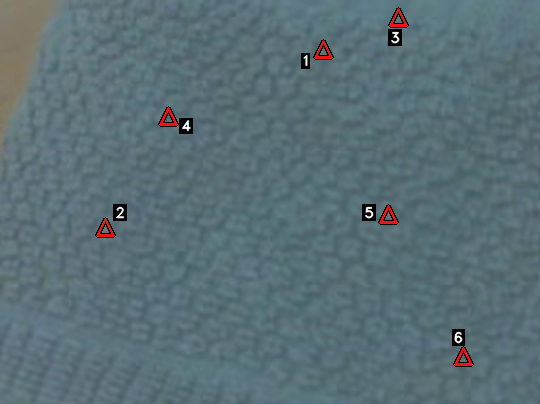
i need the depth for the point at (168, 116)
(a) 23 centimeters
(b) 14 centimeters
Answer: a
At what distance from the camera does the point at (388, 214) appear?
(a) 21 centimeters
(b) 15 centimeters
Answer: a
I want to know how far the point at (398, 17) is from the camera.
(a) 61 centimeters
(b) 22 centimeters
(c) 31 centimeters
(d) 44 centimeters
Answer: b
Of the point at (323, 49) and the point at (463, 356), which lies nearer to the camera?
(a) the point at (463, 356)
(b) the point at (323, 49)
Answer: a
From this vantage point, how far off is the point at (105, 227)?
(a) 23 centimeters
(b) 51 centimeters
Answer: a
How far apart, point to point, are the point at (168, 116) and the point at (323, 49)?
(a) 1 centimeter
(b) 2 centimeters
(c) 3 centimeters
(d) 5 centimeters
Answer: c
